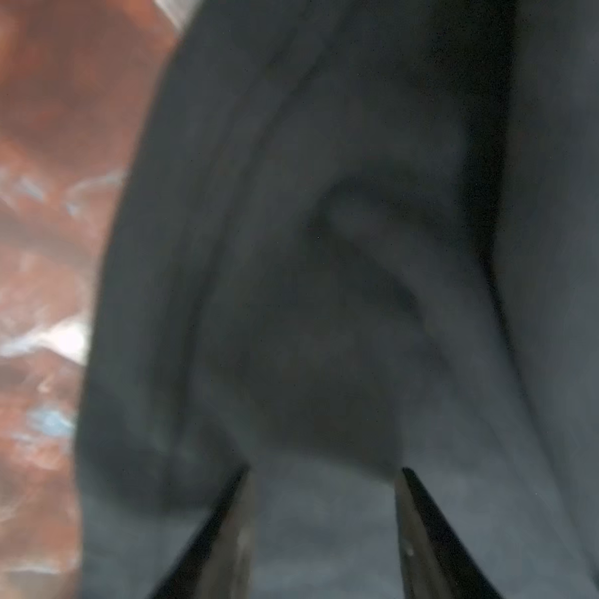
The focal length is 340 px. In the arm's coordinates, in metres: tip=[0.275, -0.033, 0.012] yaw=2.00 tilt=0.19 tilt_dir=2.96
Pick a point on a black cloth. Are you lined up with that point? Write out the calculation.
Black cloth: pixel (457, 254)
Spot straight below the gripper: (323, 480)
Offset right in the picture ≈ 0.033 m
Offset up in the picture ≈ 0.062 m
Picture right, in the arm's axes = (cos(yaw), sin(yaw)) = (cos(2.00), sin(2.00)) = (-0.416, 0.909)
Picture up, in the arm's axes = (-sin(yaw), cos(yaw)) = (-0.909, -0.416)
Move = offset right × picture right + offset up × picture up = 0.033 × (-0.416, 0.909) + 0.062 × (-0.909, -0.416) = (-0.070, 0.004) m
Target = tip + move = (0.275, -0.033) + (-0.070, 0.004) = (0.205, -0.029) m
Length of the move = √((-0.070)² + 0.004²) = 0.070 m
Lined up (within 0.02 m)? 0.070 ≥ 0.02, so no
